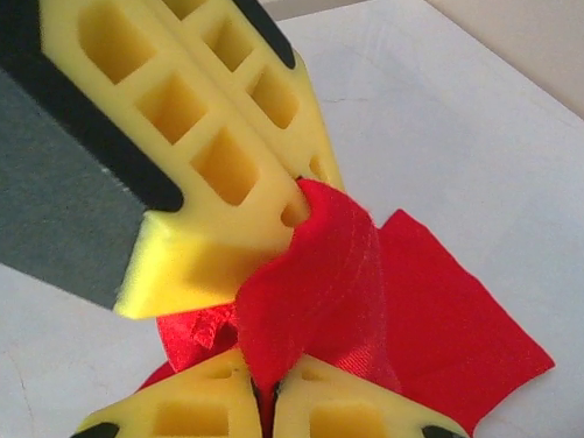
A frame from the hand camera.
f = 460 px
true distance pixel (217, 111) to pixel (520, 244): 442 mm
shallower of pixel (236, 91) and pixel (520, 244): pixel (236, 91)
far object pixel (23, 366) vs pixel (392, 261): pixel (392, 261)
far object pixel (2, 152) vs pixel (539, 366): pixel (539, 366)
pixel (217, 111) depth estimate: 70 mm
